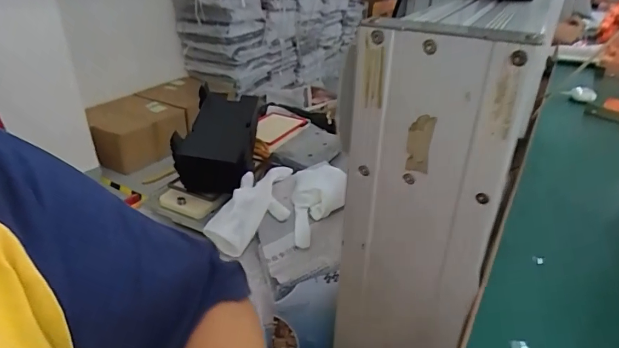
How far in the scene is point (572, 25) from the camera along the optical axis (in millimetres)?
1322

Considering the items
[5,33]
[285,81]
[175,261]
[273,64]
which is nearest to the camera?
[175,261]

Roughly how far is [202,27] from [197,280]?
1878 millimetres

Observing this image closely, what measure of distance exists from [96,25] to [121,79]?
0.200 meters

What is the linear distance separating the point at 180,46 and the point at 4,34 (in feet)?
2.368

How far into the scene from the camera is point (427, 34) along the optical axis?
0.233m

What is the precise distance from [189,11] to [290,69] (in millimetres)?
590

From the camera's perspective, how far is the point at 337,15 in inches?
79.02

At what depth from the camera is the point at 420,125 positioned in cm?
26.1

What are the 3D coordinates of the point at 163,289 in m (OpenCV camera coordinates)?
(-0.084, 0.067, 0.243)

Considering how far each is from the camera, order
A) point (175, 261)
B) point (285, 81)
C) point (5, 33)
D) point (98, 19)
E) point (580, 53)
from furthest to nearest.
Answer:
1. point (285, 81)
2. point (5, 33)
3. point (98, 19)
4. point (580, 53)
5. point (175, 261)

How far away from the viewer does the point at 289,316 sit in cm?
41.4

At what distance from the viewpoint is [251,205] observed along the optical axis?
56.0 centimetres

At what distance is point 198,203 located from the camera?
601mm

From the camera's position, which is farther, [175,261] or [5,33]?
[5,33]

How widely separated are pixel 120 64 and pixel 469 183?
5.173ft

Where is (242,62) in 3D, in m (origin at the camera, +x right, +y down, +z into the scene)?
(-0.316, -0.529, 2.001)

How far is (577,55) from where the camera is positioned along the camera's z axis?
3.715 ft

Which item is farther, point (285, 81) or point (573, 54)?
point (285, 81)

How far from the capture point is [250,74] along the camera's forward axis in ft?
6.555

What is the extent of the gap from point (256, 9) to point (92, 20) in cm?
75.5

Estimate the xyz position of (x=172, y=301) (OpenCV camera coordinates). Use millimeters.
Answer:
(-80, 75, 248)

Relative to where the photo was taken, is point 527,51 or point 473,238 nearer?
point 527,51
